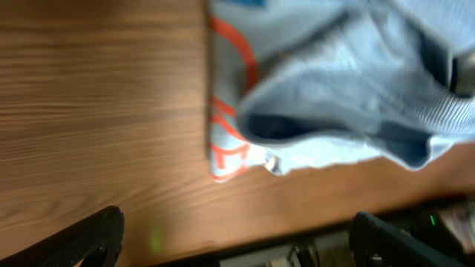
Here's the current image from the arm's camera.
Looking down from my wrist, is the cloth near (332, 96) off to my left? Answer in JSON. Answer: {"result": false}
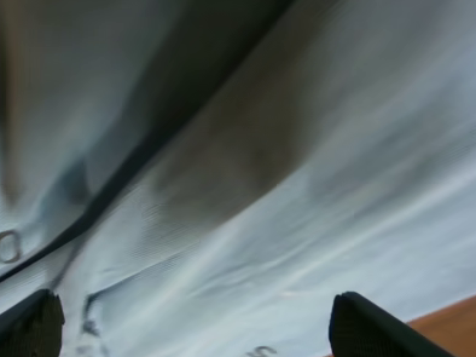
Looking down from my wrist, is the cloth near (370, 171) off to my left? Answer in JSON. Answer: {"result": false}
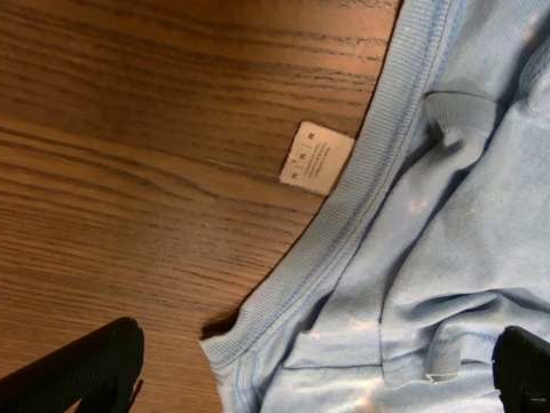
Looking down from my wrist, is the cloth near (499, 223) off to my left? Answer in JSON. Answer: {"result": false}
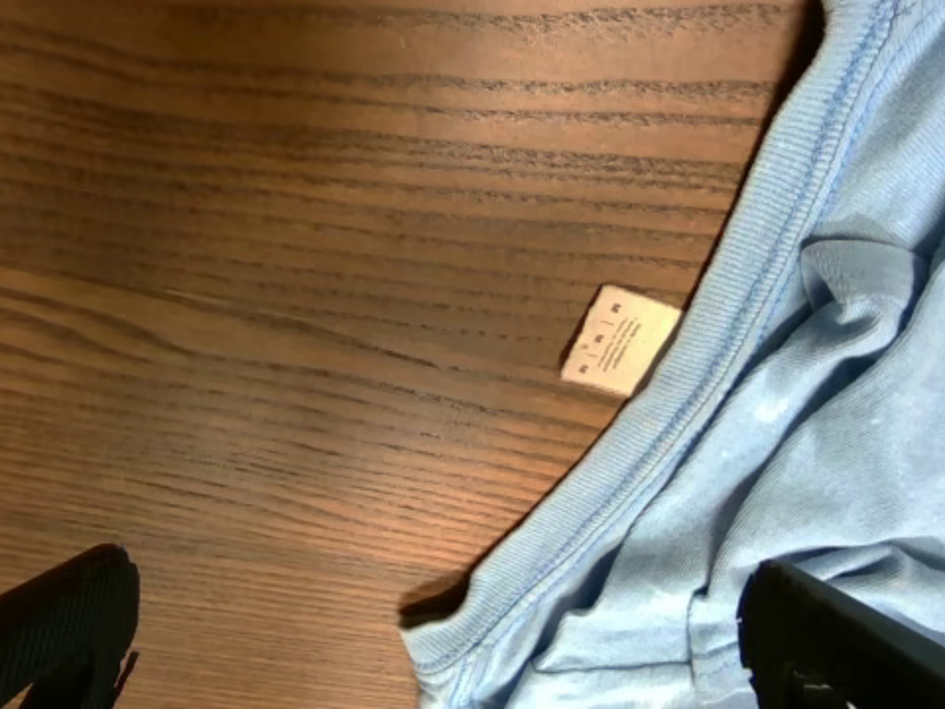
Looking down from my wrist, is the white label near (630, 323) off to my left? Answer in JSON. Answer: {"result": false}
